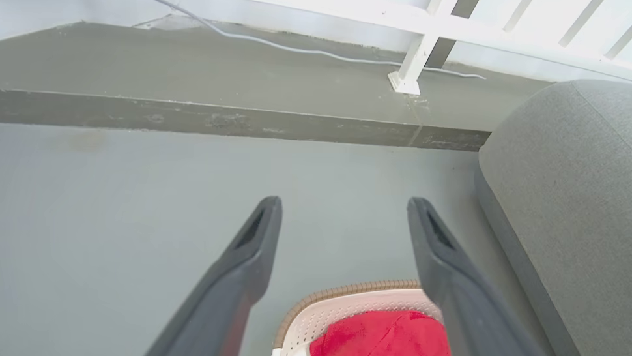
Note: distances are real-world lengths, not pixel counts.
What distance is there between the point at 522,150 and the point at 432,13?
0.349 meters

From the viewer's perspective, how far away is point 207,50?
28.57 inches

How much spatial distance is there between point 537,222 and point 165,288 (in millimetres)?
580

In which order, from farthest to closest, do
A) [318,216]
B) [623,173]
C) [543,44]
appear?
1. [543,44]
2. [318,216]
3. [623,173]

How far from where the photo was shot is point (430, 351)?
1.256 ft

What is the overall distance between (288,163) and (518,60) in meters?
0.873

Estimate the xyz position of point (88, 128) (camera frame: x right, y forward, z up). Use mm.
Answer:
(-422, 610, 92)

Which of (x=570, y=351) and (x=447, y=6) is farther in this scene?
(x=447, y=6)

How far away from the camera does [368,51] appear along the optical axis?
89.4cm

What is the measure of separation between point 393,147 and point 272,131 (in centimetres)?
29.0

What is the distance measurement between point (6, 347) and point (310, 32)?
34.43 inches

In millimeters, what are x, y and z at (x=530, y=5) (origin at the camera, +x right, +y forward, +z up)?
(470, 672, 379)

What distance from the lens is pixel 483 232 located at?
25.55 inches

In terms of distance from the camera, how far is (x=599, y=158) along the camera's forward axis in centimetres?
41.5

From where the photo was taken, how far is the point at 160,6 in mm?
734

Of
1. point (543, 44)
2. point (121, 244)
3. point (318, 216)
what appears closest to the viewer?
point (121, 244)

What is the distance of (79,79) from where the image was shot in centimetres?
58.4

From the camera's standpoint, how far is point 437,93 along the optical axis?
0.830 meters

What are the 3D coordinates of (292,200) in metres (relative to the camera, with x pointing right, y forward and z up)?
(-0.043, 0.607, -0.042)

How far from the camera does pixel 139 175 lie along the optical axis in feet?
1.876

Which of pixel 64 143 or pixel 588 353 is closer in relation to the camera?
pixel 588 353

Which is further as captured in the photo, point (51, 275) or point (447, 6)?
point (447, 6)

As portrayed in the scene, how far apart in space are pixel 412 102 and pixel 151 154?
586 mm
